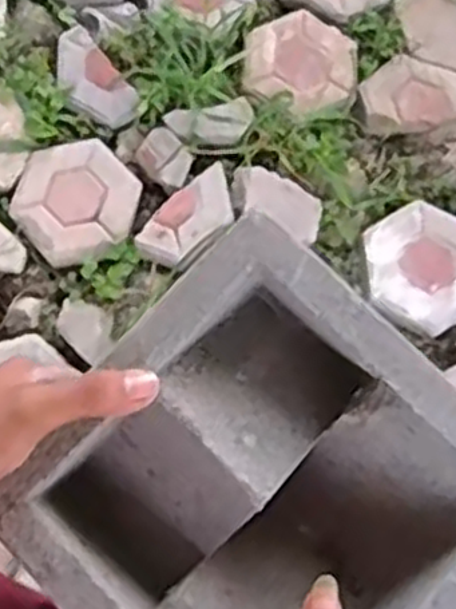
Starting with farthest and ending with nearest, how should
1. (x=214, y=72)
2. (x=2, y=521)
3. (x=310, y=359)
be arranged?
(x=214, y=72) > (x=310, y=359) > (x=2, y=521)

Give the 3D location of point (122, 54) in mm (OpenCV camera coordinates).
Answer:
(-188, -446, 1549)

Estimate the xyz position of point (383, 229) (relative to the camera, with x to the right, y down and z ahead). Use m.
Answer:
(0.258, -0.128, 1.523)

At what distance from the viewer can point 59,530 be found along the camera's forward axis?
0.434 meters

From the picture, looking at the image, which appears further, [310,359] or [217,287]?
[310,359]

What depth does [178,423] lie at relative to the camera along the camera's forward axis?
0.439 metres

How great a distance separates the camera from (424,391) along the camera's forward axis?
43.2cm

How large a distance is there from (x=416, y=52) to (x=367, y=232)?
1.181ft

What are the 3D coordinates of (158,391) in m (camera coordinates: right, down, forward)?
(-0.034, 0.040, 0.433)

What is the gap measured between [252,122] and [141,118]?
0.641 feet

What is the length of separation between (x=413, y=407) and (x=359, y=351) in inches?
1.37

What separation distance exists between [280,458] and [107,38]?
1.260 meters

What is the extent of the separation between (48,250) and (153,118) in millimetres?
298

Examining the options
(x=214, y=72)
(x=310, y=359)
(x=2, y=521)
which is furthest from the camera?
(x=214, y=72)

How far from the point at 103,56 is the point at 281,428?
122.3 centimetres

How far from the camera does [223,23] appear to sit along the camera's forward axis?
60.42 inches

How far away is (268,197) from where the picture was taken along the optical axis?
1.508m

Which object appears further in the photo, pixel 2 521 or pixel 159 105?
pixel 159 105

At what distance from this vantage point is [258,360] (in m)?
0.474

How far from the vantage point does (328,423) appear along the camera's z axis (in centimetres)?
46.3

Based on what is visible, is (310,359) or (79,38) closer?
(310,359)

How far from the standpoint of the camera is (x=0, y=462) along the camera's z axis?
1.369 ft

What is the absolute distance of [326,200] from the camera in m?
1.526
